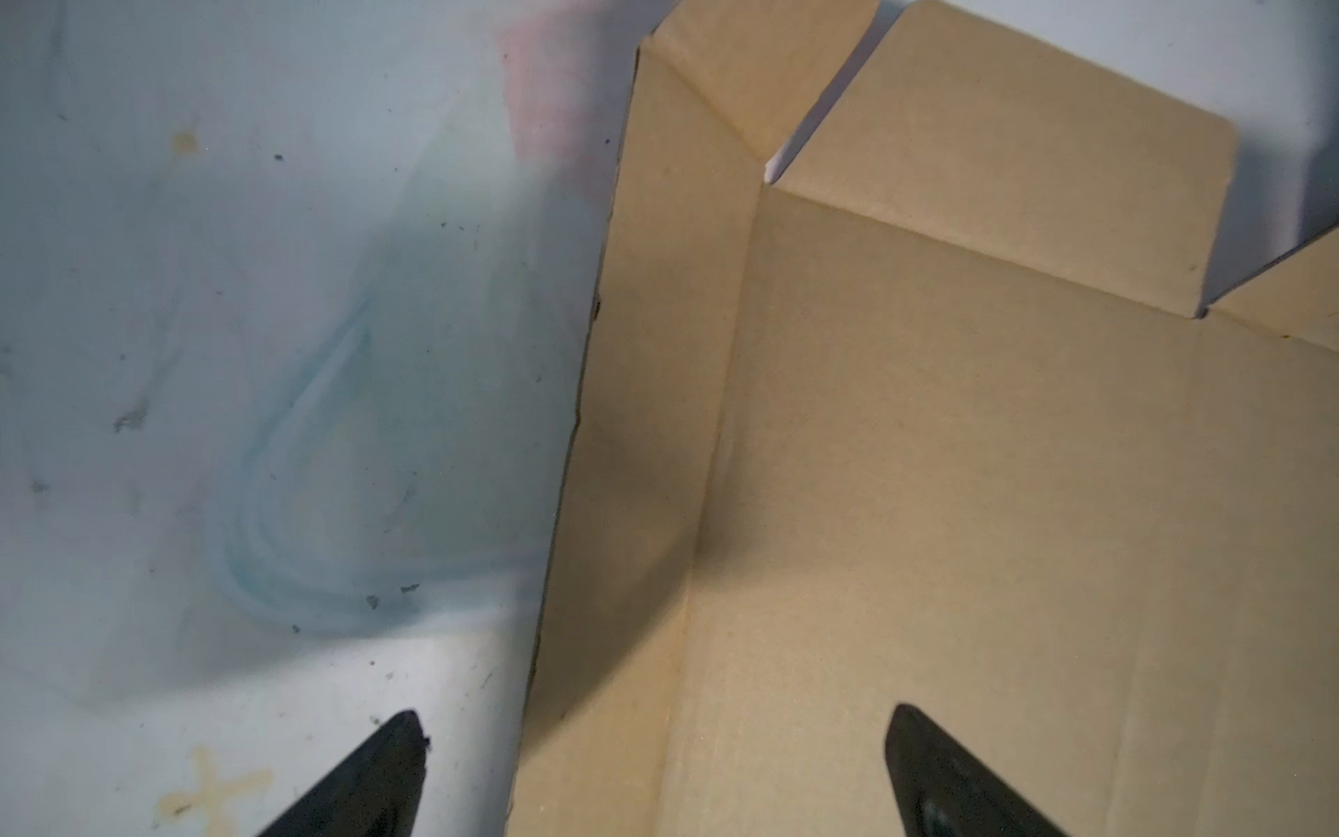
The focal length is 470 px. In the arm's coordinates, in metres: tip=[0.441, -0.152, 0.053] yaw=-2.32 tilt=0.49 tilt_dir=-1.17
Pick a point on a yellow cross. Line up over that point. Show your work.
Yellow cross: at (216, 792)
Spot straight below the gripper: (622, 665)
Error right in the image: about -0.099 m
Error up in the image: about -0.027 m
Image right, in the arm's axes = (cos(yaw), sin(yaw)) = (cos(-2.32), sin(-2.32)) = (-0.681, -0.732)
Image up, in the arm's axes = (-sin(yaw), cos(yaw)) = (0.732, -0.681)
Move = error right * image right + error up * image up = -0.099 * (-0.681, -0.732) + (-0.027) * (0.732, -0.681) = (0.048, 0.091) m
Goal = tip + move = (0.441, -0.152) + (0.048, 0.091) = (0.489, -0.061) m
Distance to move = sqrt(0.048^2 + 0.091^2) = 0.103 m
Lined up already (within 0.02 m)? 0.103 >= 0.02, so no
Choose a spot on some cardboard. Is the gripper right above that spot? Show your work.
Cardboard: at (964, 486)
Spot straight below the gripper: (622, 665)
Error right in the image: about 0.112 m
Error up in the image: about 0.041 m
Image right, in the arm's axes = (cos(yaw), sin(yaw)) = (cos(-2.32), sin(-2.32)) = (-0.681, -0.732)
Image up, in the arm's axes = (-sin(yaw), cos(yaw)) = (0.732, -0.681)
Move = error right * image right + error up * image up = 0.112 * (-0.681, -0.732) + 0.041 * (0.732, -0.681) = (-0.046, -0.110) m
Goal = tip + move = (0.441, -0.152) + (-0.046, -0.110) = (0.395, -0.262) m
Distance to move = sqrt((-0.046)^2 + (-0.110)^2) = 0.119 m
Lined up (within 0.02 m)? 0.119 >= 0.02, so no
